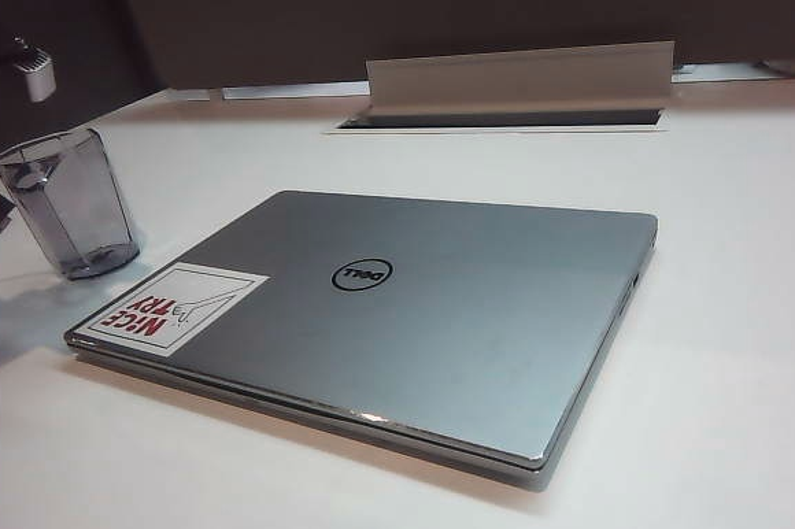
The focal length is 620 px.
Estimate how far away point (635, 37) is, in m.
0.68
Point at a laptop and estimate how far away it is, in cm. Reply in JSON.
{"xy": [418, 315], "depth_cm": 35.4}
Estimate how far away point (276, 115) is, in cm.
85.8
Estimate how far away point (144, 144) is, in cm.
84.5
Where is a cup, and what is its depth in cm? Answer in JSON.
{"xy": [69, 206], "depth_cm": 49.2}
